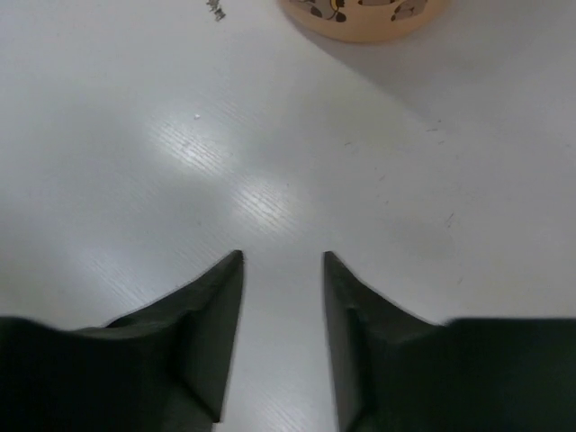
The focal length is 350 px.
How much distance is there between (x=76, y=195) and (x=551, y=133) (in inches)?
18.11

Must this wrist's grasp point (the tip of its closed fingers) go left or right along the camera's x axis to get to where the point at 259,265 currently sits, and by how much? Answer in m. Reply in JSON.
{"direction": "left", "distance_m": 0.028}

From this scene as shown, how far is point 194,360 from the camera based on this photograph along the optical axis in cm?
7.7

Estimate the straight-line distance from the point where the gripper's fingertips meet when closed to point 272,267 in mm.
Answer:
179

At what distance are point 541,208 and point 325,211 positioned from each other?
192 millimetres

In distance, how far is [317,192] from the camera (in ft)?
1.088

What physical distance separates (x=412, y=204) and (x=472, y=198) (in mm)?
53

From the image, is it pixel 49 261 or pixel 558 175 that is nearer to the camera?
pixel 558 175

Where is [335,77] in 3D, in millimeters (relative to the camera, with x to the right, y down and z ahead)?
(39, -134, 348)

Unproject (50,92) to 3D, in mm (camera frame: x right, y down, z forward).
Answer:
(-263, -130, 375)

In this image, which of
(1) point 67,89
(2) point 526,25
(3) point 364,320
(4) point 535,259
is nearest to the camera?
(3) point 364,320

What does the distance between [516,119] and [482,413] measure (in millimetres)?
368

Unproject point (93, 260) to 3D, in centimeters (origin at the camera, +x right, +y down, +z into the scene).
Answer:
(-19.7, 4.6, 34.1)

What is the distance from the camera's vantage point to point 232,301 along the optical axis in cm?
12.2

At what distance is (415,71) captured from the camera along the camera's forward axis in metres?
0.342

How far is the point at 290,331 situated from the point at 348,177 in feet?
0.492

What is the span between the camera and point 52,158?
36.2cm

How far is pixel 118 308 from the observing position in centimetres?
33.1

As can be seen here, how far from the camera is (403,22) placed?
0.314 metres

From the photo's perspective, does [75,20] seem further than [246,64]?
Yes

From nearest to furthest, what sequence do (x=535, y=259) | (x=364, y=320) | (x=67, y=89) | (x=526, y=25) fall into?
(x=364, y=320) < (x=535, y=259) < (x=526, y=25) < (x=67, y=89)

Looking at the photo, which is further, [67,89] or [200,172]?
[67,89]

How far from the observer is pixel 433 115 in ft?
1.094

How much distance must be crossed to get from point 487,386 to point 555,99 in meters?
0.392

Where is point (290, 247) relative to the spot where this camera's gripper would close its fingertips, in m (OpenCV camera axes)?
(0.001, 0.013, 0.177)

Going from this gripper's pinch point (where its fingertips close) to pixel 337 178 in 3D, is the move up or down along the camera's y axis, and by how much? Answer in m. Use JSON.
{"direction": "up", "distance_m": 0.052}

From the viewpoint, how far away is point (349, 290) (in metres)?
0.099
